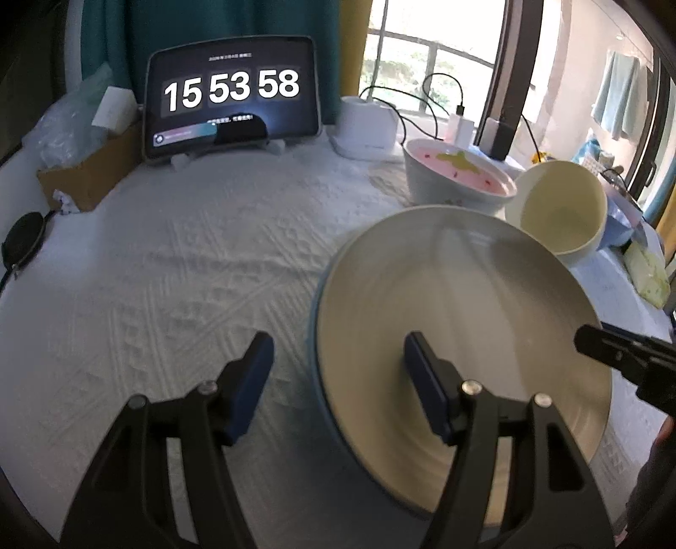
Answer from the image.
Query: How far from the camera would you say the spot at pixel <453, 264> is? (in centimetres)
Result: 16.5 cm
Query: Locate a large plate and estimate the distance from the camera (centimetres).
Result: <486, 296>, 15.8 cm
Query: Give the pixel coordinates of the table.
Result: <169, 262>
